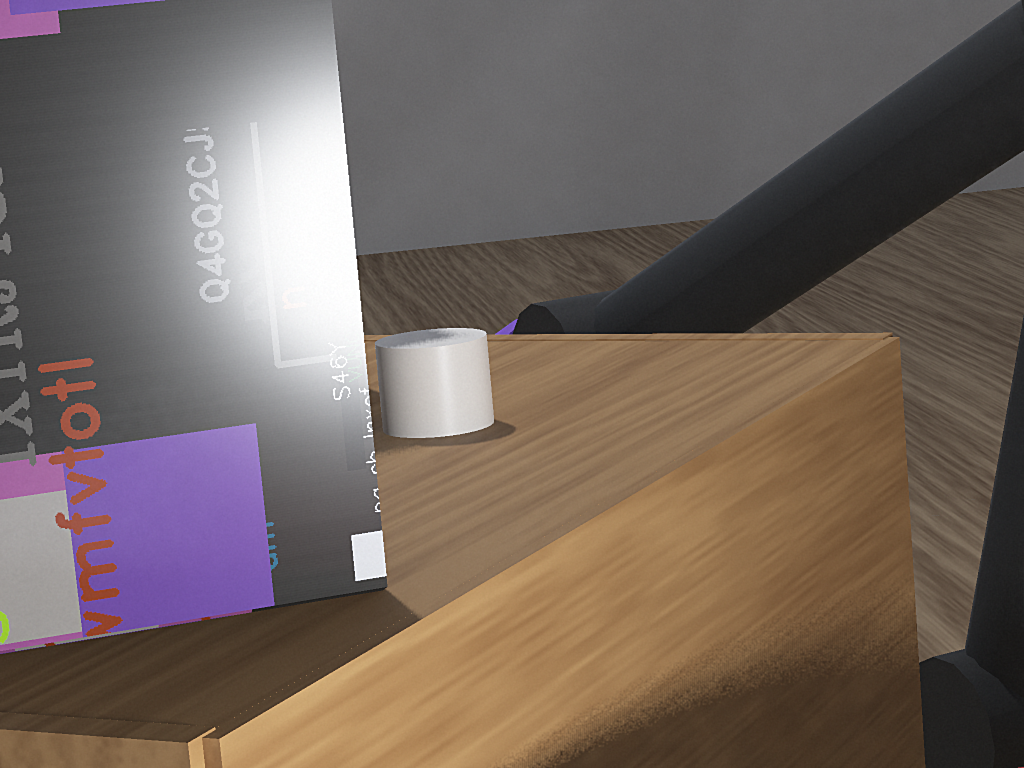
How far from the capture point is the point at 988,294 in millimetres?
2816

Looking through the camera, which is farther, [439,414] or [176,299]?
[439,414]

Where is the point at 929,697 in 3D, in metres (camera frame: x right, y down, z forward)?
(0.161, 0.121, 1.070)

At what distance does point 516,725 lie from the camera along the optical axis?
22.59 inches

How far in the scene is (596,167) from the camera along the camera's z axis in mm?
3557

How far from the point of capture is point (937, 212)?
346.6cm

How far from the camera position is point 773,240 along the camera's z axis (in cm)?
107.9

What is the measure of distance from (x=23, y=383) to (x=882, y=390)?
0.32m

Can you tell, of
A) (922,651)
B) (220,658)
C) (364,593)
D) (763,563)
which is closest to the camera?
(220,658)

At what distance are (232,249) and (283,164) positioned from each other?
0.063ft

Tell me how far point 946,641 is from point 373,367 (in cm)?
85.9

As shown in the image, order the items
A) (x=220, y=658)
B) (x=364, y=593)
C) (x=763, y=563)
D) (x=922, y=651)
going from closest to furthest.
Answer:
(x=220, y=658) → (x=364, y=593) → (x=763, y=563) → (x=922, y=651)

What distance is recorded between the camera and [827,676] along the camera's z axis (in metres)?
0.74

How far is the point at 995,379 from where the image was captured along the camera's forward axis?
2375 millimetres

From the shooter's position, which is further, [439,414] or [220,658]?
[439,414]

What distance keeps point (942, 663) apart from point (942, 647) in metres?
0.55

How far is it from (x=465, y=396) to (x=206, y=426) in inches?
6.89

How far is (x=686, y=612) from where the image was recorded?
2.150ft

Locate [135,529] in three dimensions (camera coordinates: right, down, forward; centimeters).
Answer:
(-7.4, 2.8, 54.1)

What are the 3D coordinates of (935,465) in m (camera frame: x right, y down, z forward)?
(0.316, 0.061, 2.069)

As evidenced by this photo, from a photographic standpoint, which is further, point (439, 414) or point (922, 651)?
point (922, 651)

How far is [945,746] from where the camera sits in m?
1.06

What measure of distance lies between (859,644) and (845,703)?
1.9 cm
